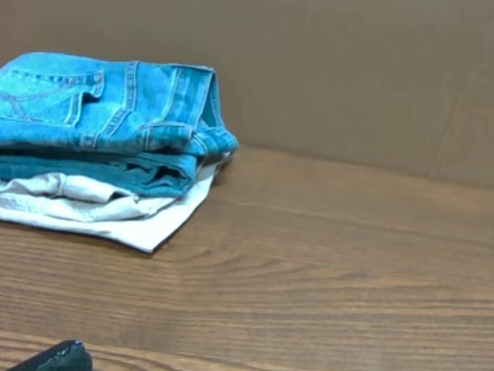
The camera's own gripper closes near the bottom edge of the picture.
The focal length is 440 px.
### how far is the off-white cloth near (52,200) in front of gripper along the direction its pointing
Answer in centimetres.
27.4 centimetres

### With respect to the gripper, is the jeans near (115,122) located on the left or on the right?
left

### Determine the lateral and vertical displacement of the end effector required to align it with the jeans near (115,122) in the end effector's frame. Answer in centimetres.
17.7 centimetres to the left, then 3.3 centimetres down

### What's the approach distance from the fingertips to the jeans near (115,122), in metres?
0.342 metres

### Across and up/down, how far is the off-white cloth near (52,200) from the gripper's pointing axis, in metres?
0.216 metres to the left, then 0.084 metres down

